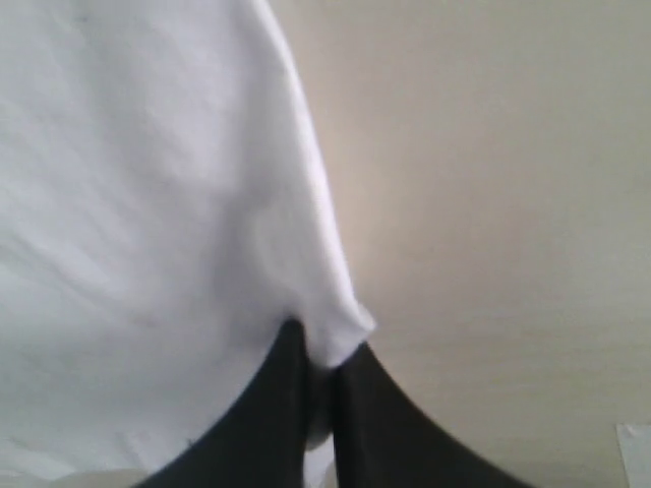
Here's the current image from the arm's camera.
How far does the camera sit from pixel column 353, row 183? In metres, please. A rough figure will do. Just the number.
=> 0.09
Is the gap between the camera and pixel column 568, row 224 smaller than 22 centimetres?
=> Yes.
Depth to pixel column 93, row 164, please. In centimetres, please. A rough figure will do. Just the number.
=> 10
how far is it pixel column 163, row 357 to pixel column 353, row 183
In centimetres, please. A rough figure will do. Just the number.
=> 8
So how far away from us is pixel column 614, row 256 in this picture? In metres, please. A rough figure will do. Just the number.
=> 0.09
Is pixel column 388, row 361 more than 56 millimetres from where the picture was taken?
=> Yes.
